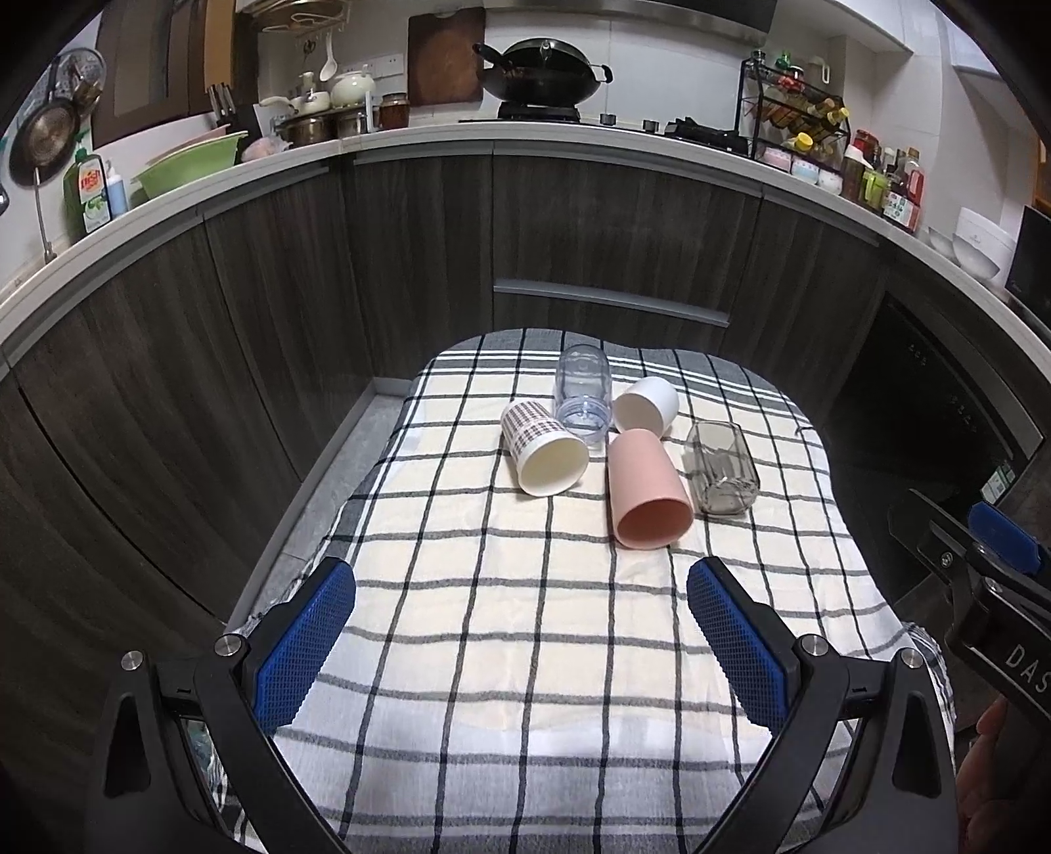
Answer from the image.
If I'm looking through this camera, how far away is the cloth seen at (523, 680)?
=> 0.278 metres.
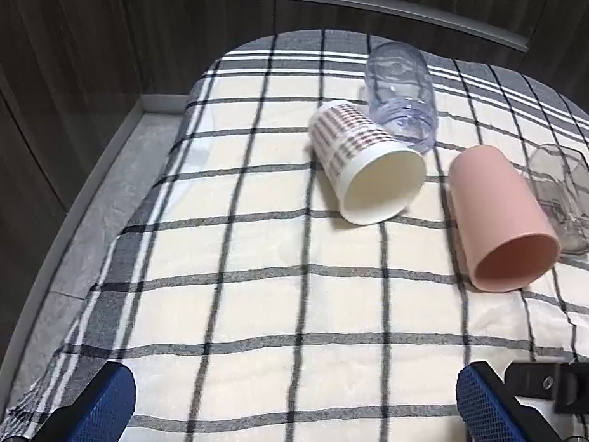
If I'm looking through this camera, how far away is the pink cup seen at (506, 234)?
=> 0.235 metres.
